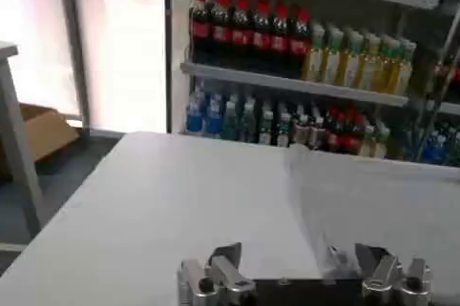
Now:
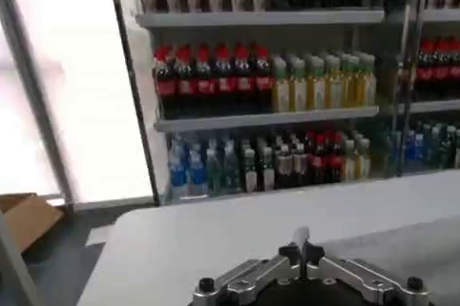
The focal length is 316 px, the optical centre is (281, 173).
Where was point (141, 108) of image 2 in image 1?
[171, 45]
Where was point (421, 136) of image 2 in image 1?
[443, 139]
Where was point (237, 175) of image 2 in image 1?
[251, 134]
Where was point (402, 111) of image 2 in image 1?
[430, 108]
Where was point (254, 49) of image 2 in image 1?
[296, 10]
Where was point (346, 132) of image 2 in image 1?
[369, 118]
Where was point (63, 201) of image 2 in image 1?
[81, 124]
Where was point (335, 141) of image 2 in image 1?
[355, 123]
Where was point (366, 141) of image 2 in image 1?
[387, 131]
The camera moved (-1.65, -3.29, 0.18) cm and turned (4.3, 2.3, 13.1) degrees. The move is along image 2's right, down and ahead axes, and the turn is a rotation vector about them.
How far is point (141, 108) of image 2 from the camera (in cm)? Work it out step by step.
In image 1: (171, 45)
Lens distortion: small
With the camera's turn undone = (171, 45) rotated by (-4.3, -2.3, -13.1) degrees = (136, 99)
Shift in y = 99 − 108 = -9 px, too small to triangulate
Depth ≈ 104.9 cm
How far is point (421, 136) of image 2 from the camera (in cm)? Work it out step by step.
In image 1: (443, 139)
Lens distortion: small
With the camera's turn undone = (443, 139) rotated by (-4.3, -2.3, -13.1) degrees = (417, 130)
Shift in y = 130 − 136 = -6 px, too small to triangulate
Depth ≈ 140.6 cm
